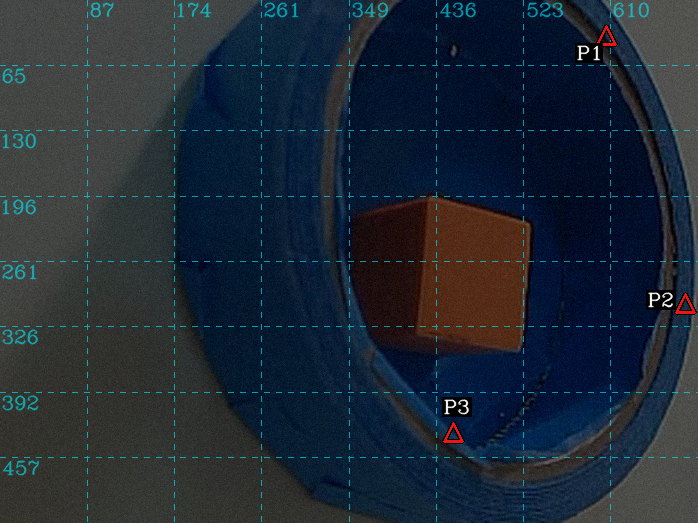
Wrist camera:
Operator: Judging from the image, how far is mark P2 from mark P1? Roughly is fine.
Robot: Straight line: 4 centimetres.
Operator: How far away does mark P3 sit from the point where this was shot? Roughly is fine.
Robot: Looks like 23 centimetres.
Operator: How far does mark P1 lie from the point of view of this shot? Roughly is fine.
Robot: Close to 25 centimetres.
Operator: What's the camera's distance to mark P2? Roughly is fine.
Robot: 26 centimetres or so.
